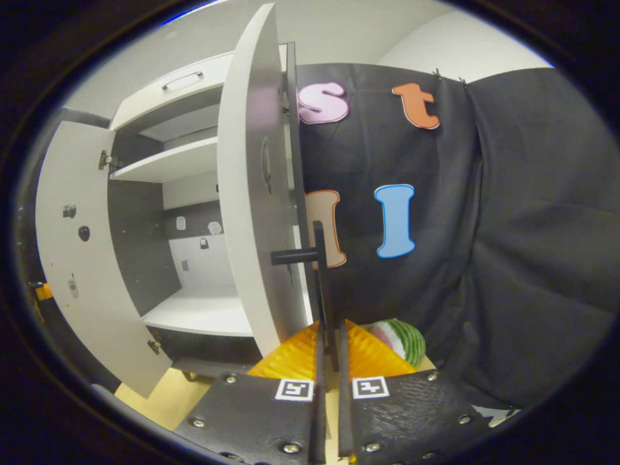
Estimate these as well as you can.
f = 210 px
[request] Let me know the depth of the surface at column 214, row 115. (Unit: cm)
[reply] 46.2 centimeters
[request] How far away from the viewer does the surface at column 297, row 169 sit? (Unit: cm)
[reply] 31.9 centimeters
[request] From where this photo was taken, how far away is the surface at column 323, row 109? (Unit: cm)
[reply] 63.1 centimeters
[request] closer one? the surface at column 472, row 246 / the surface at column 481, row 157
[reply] the surface at column 481, row 157
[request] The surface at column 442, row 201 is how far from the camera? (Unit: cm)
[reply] 65.2 centimeters
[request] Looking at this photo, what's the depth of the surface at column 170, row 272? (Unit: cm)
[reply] 62.5 centimeters
